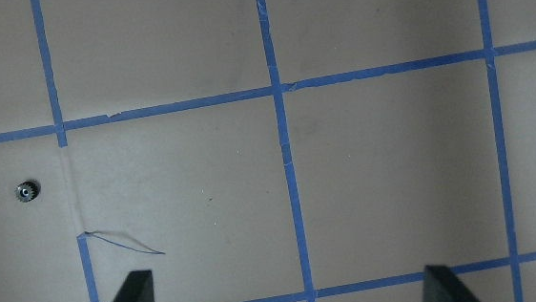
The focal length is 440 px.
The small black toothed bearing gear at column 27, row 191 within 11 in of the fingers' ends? No
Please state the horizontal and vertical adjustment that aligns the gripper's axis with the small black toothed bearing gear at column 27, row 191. Left: 10.5 in / down: 2.5 in
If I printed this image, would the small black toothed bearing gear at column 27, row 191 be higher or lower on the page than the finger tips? Higher
